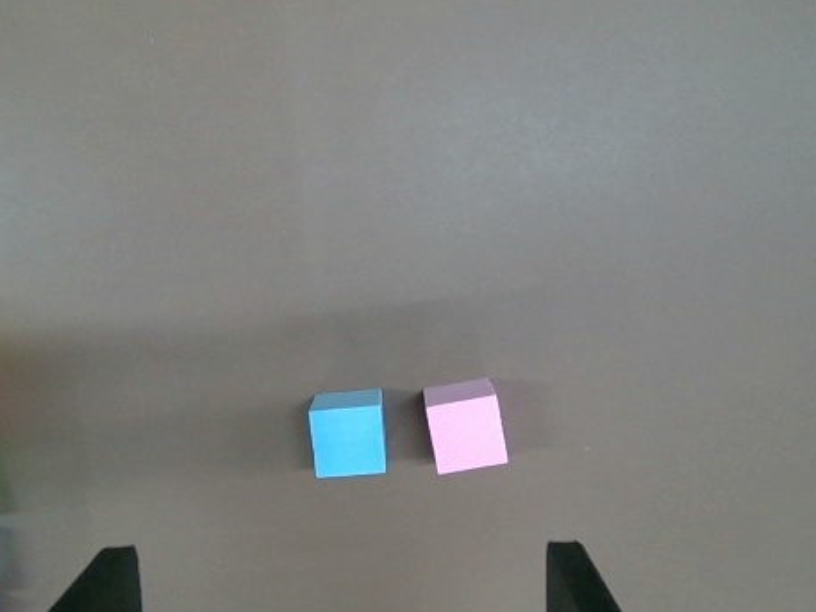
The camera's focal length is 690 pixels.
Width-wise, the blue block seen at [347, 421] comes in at 6.2 centimetres.
